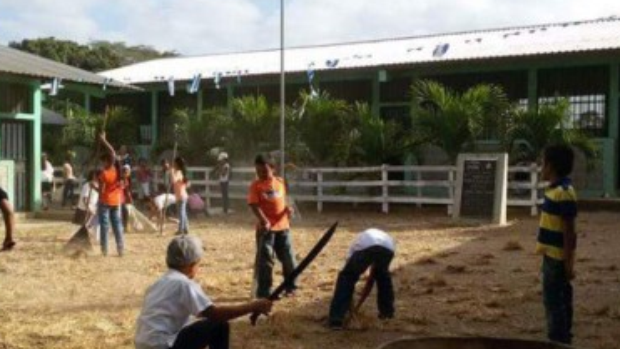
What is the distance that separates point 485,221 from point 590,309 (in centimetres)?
876

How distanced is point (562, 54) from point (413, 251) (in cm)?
933

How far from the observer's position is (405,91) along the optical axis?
23385 millimetres

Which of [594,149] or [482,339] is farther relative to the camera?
[594,149]

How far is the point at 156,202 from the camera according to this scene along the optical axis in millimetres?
17069

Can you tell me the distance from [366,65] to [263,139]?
3.73m

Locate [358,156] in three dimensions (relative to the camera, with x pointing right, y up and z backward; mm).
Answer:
(1212, 459, -20443)

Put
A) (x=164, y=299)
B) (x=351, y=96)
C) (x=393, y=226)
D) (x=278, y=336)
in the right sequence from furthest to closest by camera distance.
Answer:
(x=351, y=96) → (x=393, y=226) → (x=278, y=336) → (x=164, y=299)

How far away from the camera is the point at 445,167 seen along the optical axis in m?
18.4

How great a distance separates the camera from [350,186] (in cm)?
1994

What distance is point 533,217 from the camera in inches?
692

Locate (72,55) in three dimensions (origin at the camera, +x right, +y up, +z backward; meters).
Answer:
(-14.55, 7.27, -49.69)

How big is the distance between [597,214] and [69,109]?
17688 millimetres

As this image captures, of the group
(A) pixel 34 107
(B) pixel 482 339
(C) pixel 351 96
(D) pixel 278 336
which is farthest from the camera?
(C) pixel 351 96

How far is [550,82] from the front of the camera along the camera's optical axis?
69.9ft

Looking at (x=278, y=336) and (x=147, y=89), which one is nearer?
(x=278, y=336)

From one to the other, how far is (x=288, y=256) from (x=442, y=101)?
36.6 ft

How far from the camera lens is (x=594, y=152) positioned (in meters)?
18.6

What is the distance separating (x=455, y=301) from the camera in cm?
836

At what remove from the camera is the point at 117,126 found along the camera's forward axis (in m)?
26.2

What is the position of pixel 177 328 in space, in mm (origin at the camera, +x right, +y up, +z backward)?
(-837, -975, -5116)

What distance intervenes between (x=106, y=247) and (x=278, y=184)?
463cm

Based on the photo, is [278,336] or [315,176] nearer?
[278,336]
